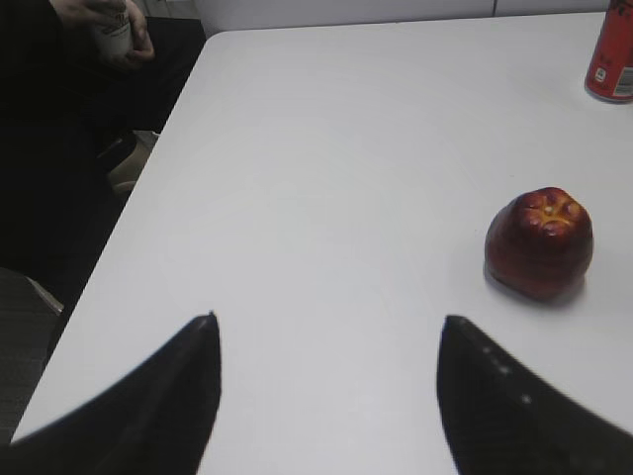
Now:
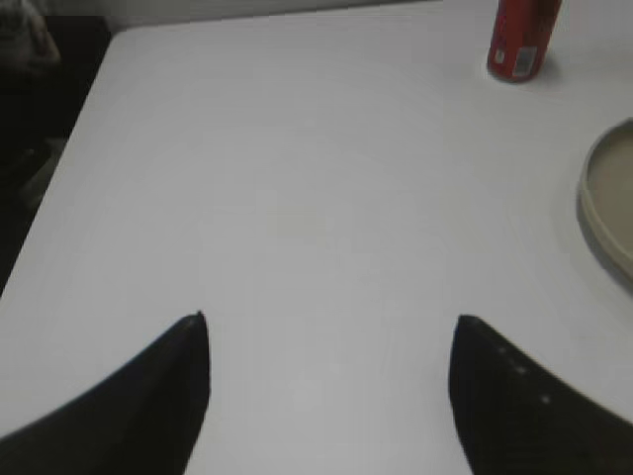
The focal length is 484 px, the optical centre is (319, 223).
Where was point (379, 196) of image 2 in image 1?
[460, 210]
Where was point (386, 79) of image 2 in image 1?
[474, 92]
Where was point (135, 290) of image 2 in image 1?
[213, 281]
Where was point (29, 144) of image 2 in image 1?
[120, 136]
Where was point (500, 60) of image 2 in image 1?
[601, 79]
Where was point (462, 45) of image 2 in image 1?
[557, 61]
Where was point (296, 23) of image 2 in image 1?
[383, 32]
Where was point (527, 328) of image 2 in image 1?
[617, 363]
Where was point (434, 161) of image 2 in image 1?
[522, 179]
